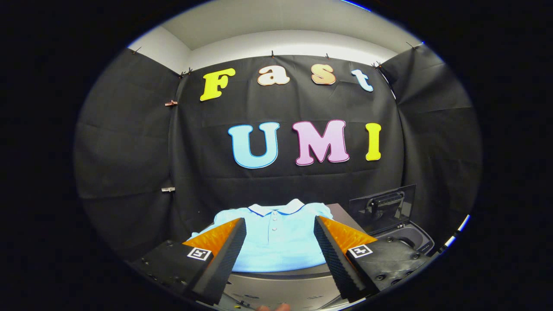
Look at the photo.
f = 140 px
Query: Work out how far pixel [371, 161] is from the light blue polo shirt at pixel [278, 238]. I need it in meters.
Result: 0.956 m or so.
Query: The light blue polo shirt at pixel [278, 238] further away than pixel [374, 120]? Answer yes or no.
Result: No
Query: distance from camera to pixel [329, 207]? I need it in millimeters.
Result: 406 mm or so.
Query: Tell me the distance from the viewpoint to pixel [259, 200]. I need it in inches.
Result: It's about 34.9 in away.
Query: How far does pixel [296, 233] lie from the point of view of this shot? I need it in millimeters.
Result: Around 246 mm.
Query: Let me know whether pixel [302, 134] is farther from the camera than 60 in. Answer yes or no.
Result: No
